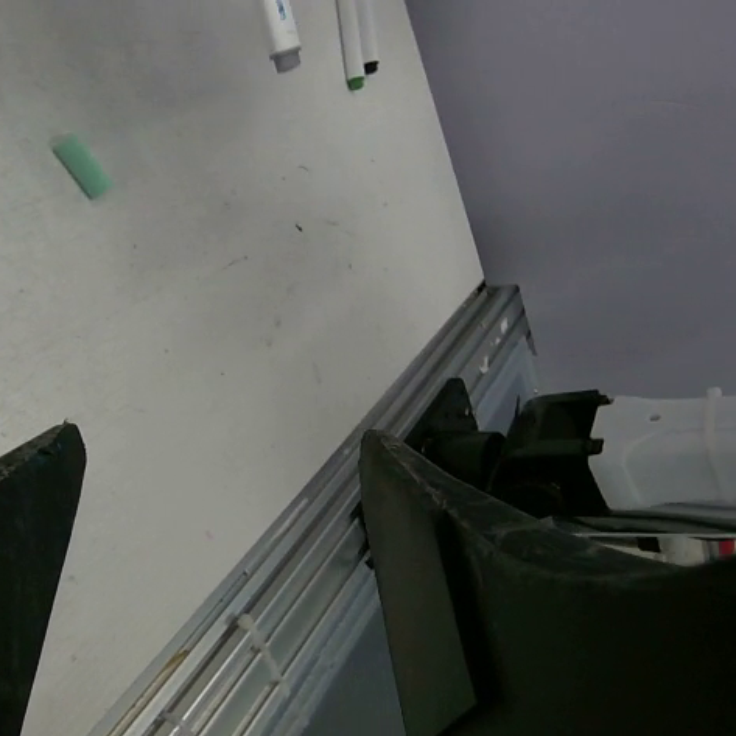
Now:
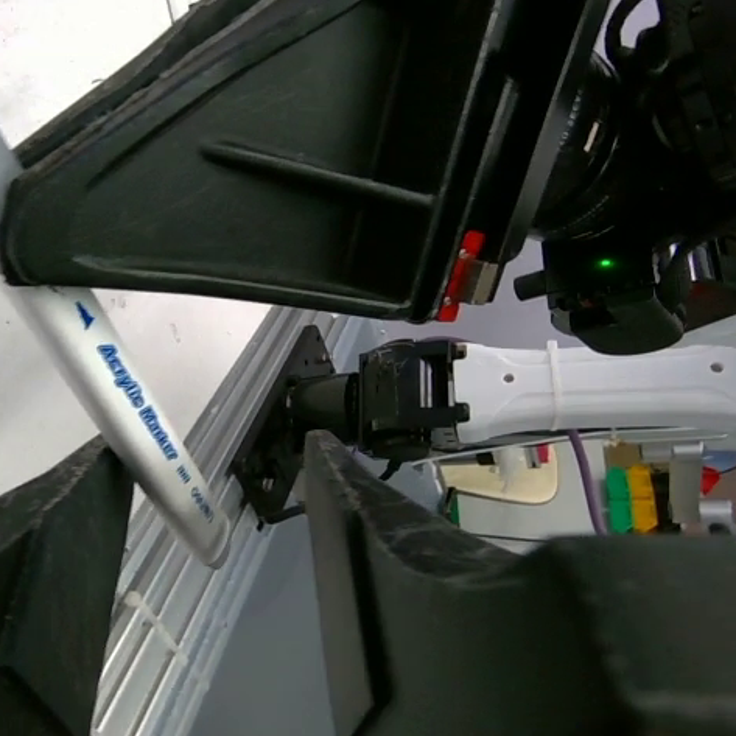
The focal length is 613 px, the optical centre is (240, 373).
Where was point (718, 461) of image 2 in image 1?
out of view
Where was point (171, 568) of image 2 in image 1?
[287, 597]
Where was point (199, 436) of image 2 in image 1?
[329, 475]
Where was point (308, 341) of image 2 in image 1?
[452, 393]
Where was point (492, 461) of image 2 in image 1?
[657, 548]
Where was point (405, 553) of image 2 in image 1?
on the gripper
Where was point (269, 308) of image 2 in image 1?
[415, 356]
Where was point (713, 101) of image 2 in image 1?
out of view
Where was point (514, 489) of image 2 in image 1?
hidden
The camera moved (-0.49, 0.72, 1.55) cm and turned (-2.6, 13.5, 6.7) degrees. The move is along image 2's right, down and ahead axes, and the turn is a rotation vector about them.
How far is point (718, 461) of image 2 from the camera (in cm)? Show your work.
Same point in image 1: out of view, so can't triangulate
Depth ≈ 85.5 cm
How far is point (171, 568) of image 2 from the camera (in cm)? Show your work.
Same point in image 1: (287, 597)
Lens distortion: small
Corrected for the turn = (287, 597) rotated by (2.6, -13.5, -6.7) degrees = (167, 568)
Disparity in x = 167 − 171 = -4 px, too small to triangulate
Depth ≈ 38.6 cm
